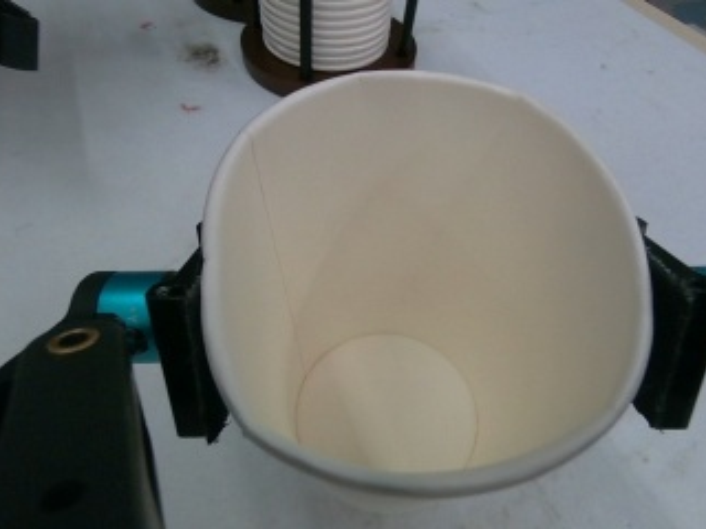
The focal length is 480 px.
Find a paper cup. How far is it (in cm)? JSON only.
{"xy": [418, 274], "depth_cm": 14.0}
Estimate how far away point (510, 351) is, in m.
0.119
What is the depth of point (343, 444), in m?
0.137
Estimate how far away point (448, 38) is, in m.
0.326
